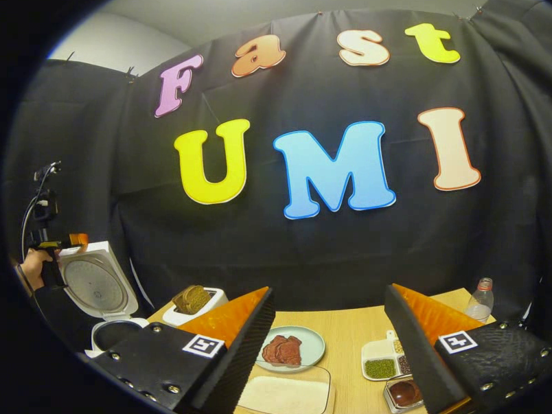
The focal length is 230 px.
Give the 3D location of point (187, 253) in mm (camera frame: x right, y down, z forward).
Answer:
(-353, 204, 800)

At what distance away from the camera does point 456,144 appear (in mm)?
481

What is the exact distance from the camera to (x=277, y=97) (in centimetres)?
65.5

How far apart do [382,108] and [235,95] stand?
1.684ft

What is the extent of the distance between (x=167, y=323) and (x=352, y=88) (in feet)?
3.054

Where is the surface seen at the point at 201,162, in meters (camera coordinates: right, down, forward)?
(-0.271, -0.172, 0.739)

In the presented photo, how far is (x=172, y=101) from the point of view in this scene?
2.478 feet

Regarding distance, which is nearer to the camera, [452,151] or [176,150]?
[452,151]

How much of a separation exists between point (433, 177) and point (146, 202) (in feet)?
3.520

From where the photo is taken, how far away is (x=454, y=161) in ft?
1.605

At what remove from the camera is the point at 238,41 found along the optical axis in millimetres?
686

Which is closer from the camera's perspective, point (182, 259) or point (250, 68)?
point (250, 68)

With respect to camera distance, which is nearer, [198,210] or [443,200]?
[443,200]

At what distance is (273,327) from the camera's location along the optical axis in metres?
0.590

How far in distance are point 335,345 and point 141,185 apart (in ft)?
3.159

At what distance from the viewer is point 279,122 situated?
25.96 inches

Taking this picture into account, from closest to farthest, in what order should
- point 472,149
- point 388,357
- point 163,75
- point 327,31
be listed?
point 388,357 < point 472,149 < point 327,31 < point 163,75

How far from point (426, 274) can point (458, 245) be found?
0.495 feet

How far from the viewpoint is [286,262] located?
2.252 ft

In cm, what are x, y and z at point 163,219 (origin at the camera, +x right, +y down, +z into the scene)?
(-46.6, 6.0, 81.4)

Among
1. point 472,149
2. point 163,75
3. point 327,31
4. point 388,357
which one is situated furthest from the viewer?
point 163,75

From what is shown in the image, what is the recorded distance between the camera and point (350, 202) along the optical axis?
2.005 feet

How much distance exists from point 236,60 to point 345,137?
1.899 feet
